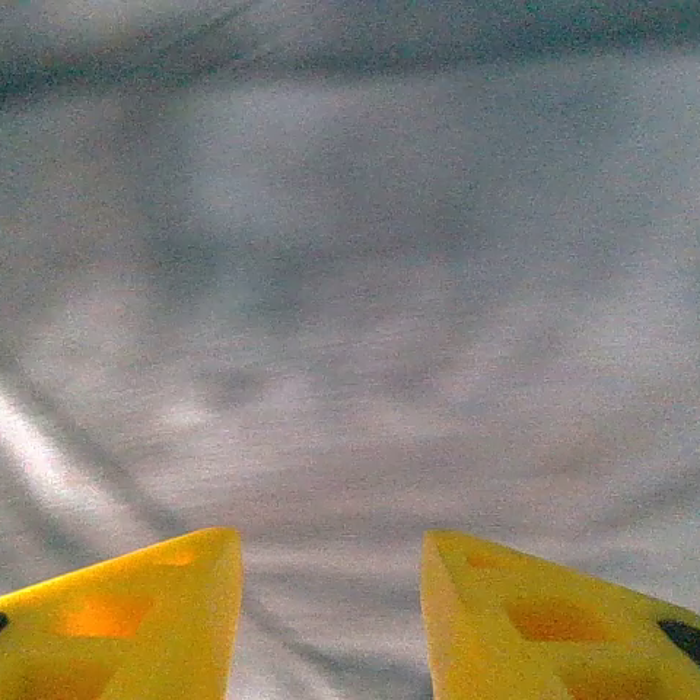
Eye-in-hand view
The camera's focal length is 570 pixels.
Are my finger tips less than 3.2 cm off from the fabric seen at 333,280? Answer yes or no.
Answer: no
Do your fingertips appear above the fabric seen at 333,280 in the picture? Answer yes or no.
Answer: no
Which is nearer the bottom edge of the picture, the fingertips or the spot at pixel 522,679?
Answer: the spot at pixel 522,679
